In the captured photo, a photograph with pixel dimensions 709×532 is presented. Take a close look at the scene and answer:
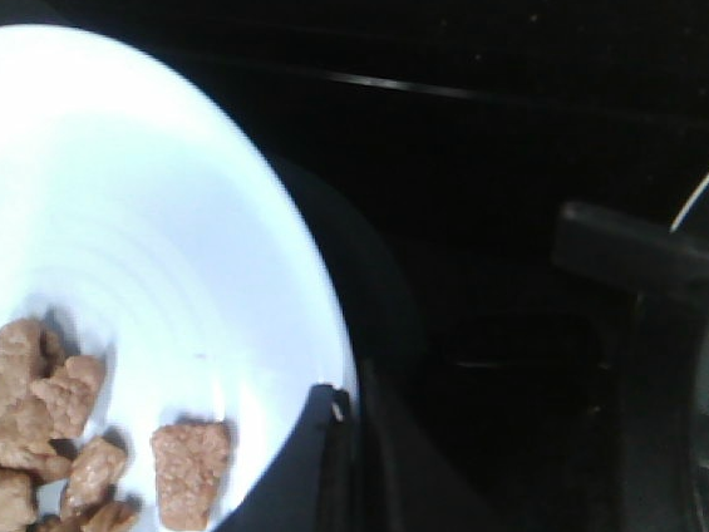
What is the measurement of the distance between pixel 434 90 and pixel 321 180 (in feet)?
0.120

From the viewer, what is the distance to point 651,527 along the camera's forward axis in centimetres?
11.9

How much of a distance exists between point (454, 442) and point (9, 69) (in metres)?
0.138

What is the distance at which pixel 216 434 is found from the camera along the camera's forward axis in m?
0.143

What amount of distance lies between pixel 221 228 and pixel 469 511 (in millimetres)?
91

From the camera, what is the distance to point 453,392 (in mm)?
143

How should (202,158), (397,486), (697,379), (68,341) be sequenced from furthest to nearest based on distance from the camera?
(68,341) > (202,158) > (697,379) > (397,486)

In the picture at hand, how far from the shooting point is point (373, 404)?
0.333 feet

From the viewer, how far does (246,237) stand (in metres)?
0.140

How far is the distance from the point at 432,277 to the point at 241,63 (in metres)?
0.082

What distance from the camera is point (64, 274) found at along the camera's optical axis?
0.542 ft

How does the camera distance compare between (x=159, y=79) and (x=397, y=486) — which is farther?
(x=159, y=79)

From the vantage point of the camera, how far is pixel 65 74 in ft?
0.478

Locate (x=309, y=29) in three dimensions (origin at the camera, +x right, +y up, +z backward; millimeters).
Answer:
(-12, 64, -168)

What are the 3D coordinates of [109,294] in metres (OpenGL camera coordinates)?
(-0.064, -0.007, -0.160)

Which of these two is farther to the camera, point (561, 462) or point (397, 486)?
point (561, 462)

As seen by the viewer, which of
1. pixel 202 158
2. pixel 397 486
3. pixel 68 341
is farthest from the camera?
pixel 68 341

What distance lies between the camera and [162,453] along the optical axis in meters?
0.145

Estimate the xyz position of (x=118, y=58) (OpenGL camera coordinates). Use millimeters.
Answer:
(-52, 46, -136)

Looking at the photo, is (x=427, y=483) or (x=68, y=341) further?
(x=68, y=341)

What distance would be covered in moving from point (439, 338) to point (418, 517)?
7.6cm

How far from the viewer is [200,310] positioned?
149 mm

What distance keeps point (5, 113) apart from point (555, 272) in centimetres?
14.4
